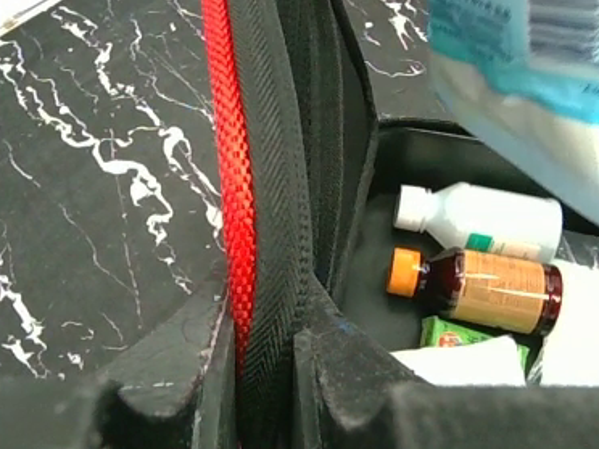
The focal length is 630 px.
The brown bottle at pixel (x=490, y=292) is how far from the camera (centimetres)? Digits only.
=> 38.1
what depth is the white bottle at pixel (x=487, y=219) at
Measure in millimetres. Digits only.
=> 400
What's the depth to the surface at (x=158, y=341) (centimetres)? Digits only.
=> 9.6
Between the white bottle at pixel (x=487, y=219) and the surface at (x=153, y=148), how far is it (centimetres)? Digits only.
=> 24.4
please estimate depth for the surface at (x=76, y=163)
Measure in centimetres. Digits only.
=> 46.6
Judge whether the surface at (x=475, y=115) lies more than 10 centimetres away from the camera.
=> yes
